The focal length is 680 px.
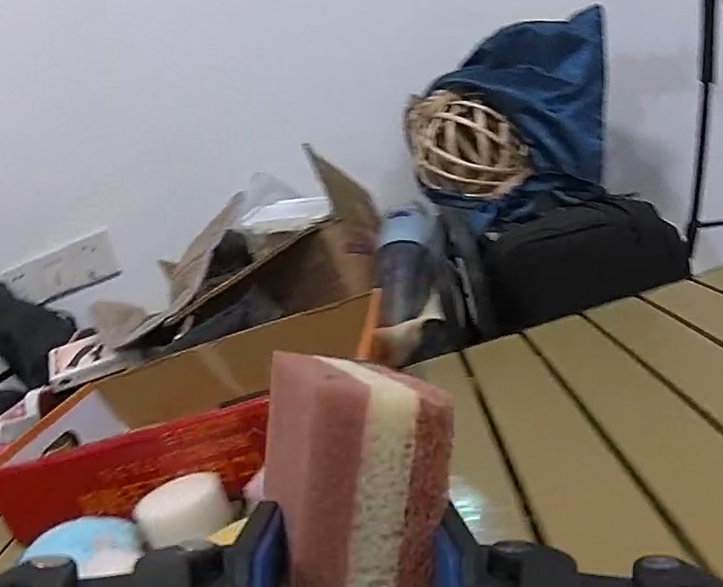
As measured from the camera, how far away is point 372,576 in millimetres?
119

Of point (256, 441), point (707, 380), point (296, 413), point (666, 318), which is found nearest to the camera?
point (296, 413)

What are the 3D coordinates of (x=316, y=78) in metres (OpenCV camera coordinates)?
(-0.079, -0.388, 1.174)

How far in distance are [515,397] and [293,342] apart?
263mm

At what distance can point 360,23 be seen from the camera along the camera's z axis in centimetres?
115.5

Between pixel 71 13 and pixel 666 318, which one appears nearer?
pixel 666 318

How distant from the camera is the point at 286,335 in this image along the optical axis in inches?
26.35

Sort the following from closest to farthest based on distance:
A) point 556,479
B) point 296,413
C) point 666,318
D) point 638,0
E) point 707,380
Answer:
point 296,413, point 556,479, point 707,380, point 666,318, point 638,0

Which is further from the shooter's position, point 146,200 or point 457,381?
point 146,200

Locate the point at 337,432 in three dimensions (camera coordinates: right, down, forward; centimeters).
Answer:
(-0.4, 2.5, 12.0)

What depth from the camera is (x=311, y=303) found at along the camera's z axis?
831 mm

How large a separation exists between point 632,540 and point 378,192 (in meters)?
0.985

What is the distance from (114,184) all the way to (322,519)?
121.4 centimetres

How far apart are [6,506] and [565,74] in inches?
36.32

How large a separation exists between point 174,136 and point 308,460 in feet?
3.844

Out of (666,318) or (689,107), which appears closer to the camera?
(666,318)

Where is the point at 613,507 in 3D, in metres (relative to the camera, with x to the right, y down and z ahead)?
(0.124, 0.103, 0.304)

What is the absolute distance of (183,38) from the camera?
116.3 cm

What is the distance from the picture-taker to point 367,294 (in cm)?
65.9

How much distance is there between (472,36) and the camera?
1156 mm

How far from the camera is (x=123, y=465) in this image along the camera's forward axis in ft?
1.500

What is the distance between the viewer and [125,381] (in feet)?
2.282

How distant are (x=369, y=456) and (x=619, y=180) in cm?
120.7
